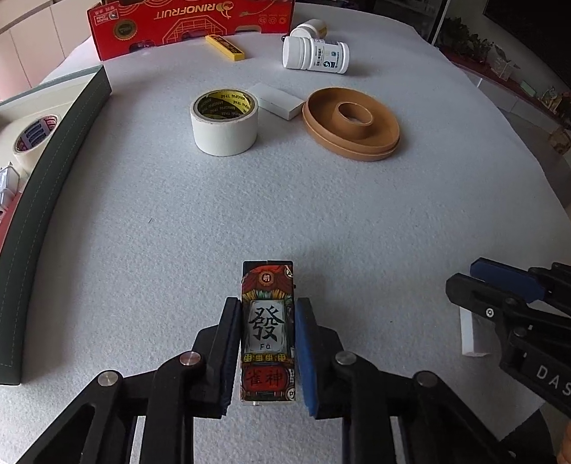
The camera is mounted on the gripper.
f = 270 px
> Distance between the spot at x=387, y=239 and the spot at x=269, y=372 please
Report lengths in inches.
4.3 inches
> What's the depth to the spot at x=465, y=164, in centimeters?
22.5 centimeters
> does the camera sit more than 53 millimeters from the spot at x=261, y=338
Yes
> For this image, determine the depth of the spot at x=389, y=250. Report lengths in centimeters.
16.2 centimeters
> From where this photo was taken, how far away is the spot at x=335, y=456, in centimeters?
9.9 centimeters
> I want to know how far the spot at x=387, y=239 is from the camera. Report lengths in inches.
6.6 inches
